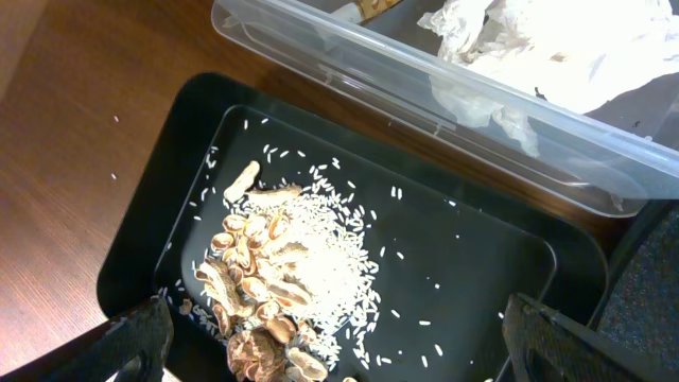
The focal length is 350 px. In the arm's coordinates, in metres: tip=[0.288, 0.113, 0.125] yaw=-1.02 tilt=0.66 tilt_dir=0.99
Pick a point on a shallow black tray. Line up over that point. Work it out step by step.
Shallow black tray: pixel (520, 250)
Spot straight below the gripper: (403, 271)
Gap right in the picture ≈ 0.067 m
Gap up in the picture ≈ 0.014 m
Picture right, in the arm's axes = (cos(yaw), sin(yaw)) = (cos(-1.02), sin(-1.02)) = (0.523, -0.852)
Picture up, in the arm's axes = (-sin(yaw), cos(yaw)) = (0.852, 0.523)
Move = gap right · picture right + gap up · picture up = 0.067 · (0.523, -0.852) + 0.014 · (0.852, 0.523) = (0.047, -0.050) m
Target = tip + move = (0.288, 0.113) + (0.047, -0.050) = (0.335, 0.063) m
Distance to move = √(0.047² + (-0.050)²) = 0.069 m
Already lined up (within 0.02 m)? 0.069 ≥ 0.02, so no
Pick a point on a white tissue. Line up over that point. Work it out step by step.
White tissue: pixel (584, 49)
Spot straight below the gripper: (403, 271)
Gap right in the picture ≈ 0.099 m
Gap up in the picture ≈ 0.119 m
Picture right, in the arm's axes = (cos(yaw), sin(yaw)) = (cos(-1.02), sin(-1.02)) = (0.523, -0.852)
Picture up, in the arm's axes = (-sin(yaw), cos(yaw)) = (0.852, 0.523)
Move = gap right · picture right + gap up · picture up = 0.099 · (0.523, -0.852) + 0.119 · (0.852, 0.523) = (0.153, -0.022) m
Target = tip + move = (0.288, 0.113) + (0.153, -0.022) = (0.441, 0.091) m
Distance to move = √(0.153² + (-0.022)²) = 0.155 m
Already lined up (within 0.02 m)? 0.155 ≥ 0.02, so no
